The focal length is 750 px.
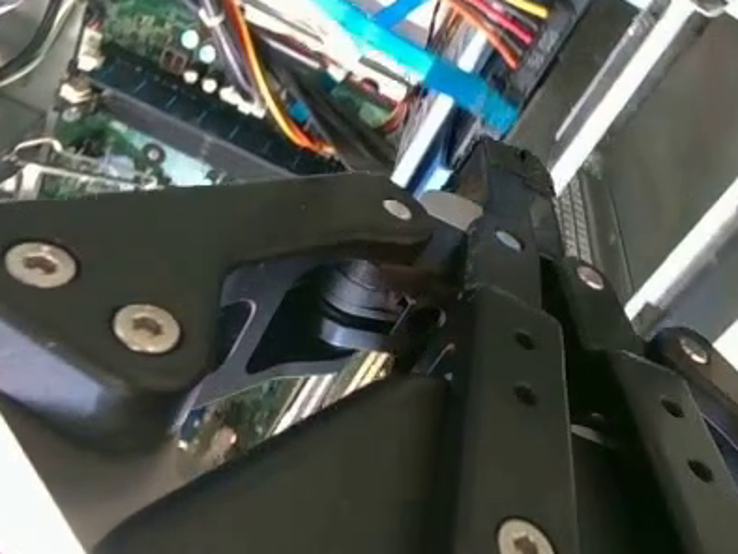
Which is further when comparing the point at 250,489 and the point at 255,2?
the point at 255,2

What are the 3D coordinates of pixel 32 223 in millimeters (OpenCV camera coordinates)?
(-35, -6, 83)

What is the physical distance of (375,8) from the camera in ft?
1.106

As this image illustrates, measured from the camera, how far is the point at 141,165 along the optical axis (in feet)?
1.293

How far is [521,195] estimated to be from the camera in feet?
0.484

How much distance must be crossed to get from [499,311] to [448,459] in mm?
27

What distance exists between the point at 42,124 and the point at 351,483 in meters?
0.370

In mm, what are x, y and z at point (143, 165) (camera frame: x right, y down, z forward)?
(-115, -58, 394)

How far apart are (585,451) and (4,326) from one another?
0.219 feet

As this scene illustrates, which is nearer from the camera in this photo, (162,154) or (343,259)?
(343,259)

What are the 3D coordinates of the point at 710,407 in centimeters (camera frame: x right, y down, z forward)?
(5.2, 2.0, 11.0)

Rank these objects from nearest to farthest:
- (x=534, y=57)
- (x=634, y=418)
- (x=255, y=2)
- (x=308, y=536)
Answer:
(x=308, y=536), (x=634, y=418), (x=534, y=57), (x=255, y=2)

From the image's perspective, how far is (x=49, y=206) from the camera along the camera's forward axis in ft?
0.282

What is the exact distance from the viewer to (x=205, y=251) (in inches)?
3.58

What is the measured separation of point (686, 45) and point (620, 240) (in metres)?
0.095

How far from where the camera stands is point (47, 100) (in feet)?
1.284

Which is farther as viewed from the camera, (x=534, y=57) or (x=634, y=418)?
(x=534, y=57)

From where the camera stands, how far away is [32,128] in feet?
1.268

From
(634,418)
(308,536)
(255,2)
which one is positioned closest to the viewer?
(308,536)

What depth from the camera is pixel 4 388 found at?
75mm

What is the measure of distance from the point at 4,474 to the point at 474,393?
4.7cm

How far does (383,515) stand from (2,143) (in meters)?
0.354

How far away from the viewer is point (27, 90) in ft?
1.274
